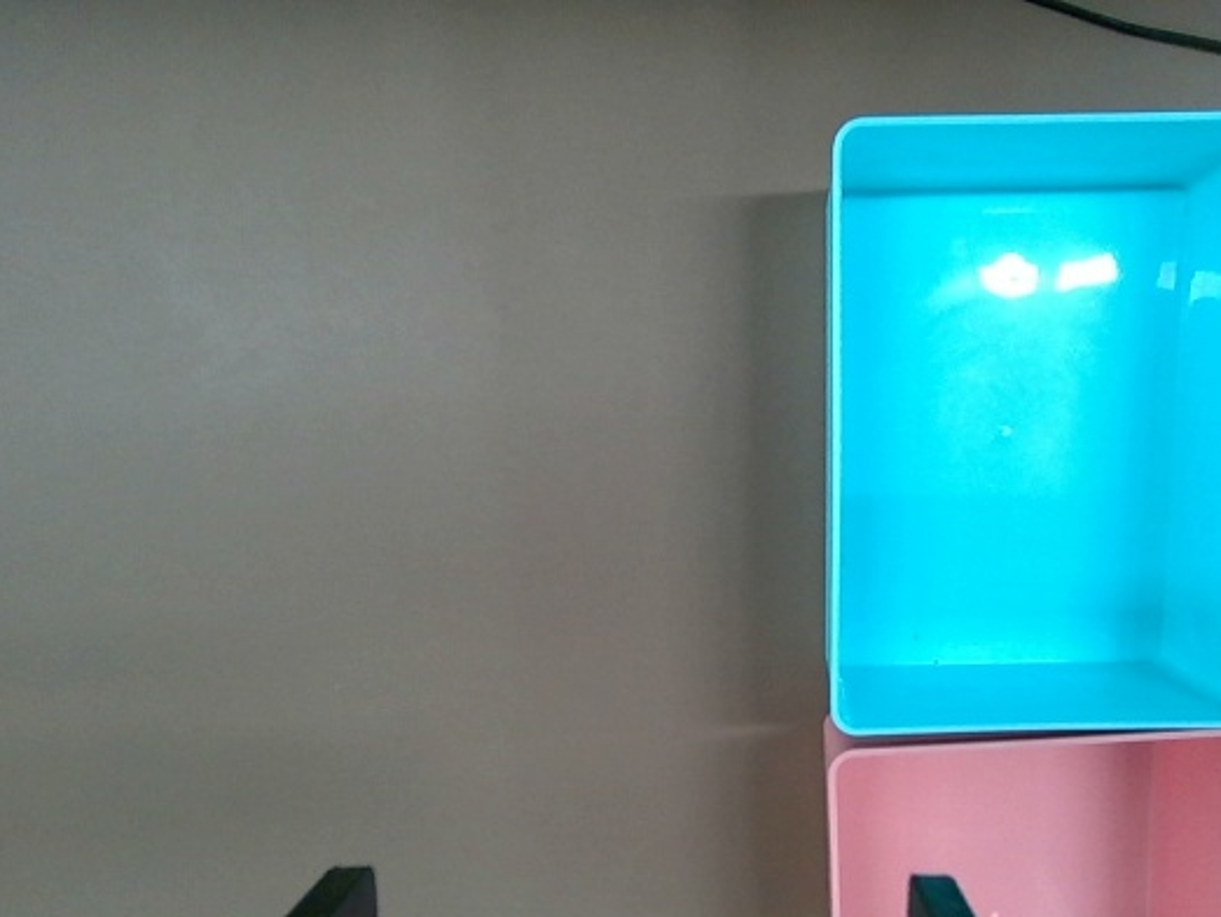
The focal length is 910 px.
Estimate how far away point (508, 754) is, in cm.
60.5
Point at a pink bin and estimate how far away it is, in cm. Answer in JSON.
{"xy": [1102, 852], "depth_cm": 61.1}
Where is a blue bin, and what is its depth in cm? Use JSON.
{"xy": [1065, 293], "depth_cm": 55.8}
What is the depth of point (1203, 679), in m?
0.544
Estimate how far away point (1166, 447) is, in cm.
57.2
